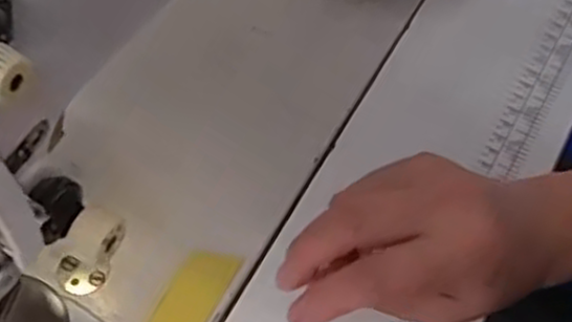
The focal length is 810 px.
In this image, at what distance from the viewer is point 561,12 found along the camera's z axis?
0.480 meters

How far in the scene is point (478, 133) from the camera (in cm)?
44.2

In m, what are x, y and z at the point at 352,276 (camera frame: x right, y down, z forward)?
(0.027, 0.047, 0.327)

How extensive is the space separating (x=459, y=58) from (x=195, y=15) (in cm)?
15.1

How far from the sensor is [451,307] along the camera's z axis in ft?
1.145

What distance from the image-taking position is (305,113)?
0.460 m

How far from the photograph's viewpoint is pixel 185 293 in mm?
398

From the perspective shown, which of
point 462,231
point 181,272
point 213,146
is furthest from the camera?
point 213,146

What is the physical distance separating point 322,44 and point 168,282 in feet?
0.546

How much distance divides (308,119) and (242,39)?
2.31 inches

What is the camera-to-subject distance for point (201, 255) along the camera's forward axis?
406 millimetres

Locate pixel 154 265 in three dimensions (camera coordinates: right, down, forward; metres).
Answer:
(-0.064, 0.051, 0.401)

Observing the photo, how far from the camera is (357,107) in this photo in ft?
1.474

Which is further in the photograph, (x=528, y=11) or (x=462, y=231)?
(x=528, y=11)

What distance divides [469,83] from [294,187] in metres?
0.118

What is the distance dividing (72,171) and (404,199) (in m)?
0.186

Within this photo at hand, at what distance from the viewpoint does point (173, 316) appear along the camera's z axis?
1.287 ft

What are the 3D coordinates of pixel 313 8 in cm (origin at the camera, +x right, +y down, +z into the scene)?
(1.6, -8.9, 47.9)

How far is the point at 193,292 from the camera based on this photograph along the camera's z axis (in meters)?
0.398

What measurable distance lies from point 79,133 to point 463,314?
222 mm

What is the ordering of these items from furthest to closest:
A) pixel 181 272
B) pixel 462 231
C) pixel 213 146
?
pixel 213 146 > pixel 181 272 > pixel 462 231

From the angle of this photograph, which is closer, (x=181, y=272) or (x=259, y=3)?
(x=181, y=272)
